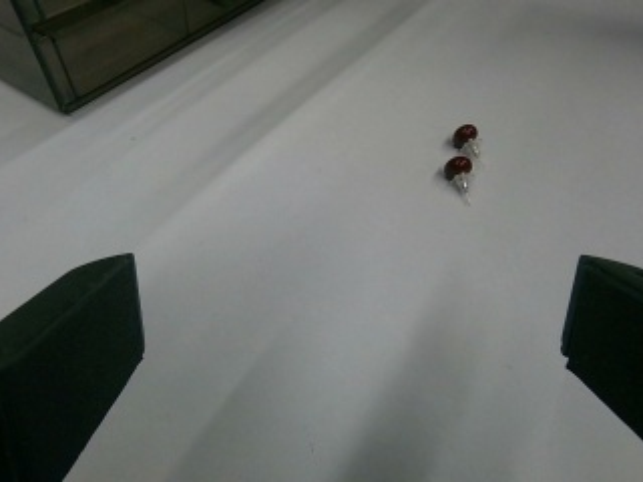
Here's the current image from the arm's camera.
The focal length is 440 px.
Distance between the spot at (408, 300) and the spot at (306, 213) please
I need it in cm. A rough figure will do. Say it as you would aloud.
Answer:
five centimetres
Tell me how far into the scene the spot at (392, 231) sits, measured from the camera. I need it in cm. A rough figure will do. Say it as you would aloud.
Answer:
seventeen centimetres
I want the one farther from the camera, the spot at (408, 300) or the spot at (635, 372).
Answer:
the spot at (408, 300)
Next: the spot at (306, 213) or the spot at (109, 440), which is closer to the camera?
Answer:
the spot at (109, 440)
The spot at (67, 173) closer than 40 centimetres to the lens?
Answer:
yes
